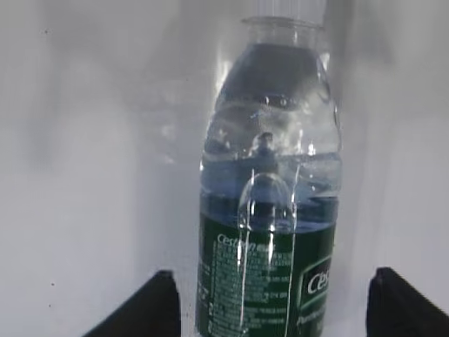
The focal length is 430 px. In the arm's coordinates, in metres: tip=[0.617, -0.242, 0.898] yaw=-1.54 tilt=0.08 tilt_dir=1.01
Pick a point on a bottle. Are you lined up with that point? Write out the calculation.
Bottle: at (271, 161)
Where the gripper would land: (276, 215)
Error right in the picture: about -0.001 m
Error up in the picture: about 0.020 m
Picture right, in the arm's axes = (cos(yaw), sin(yaw)) = (cos(-1.54), sin(-1.54)) = (0.031, -1.000)
Picture up, in the arm's axes = (-sin(yaw), cos(yaw)) = (1.000, 0.031)
Move = error right * picture right + error up * picture up = -0.001 * (0.031, -1.000) + 0.020 * (1.000, 0.031) = (0.020, 0.002) m
Goal = tip + move = (0.617, -0.242) + (0.020, 0.002) = (0.637, -0.240) m
Length of the move = sqrt(0.020^2 + 0.002^2) = 0.02010 m
Lined up (within 0.02 m)? 0.02010 >= 0.02, so no
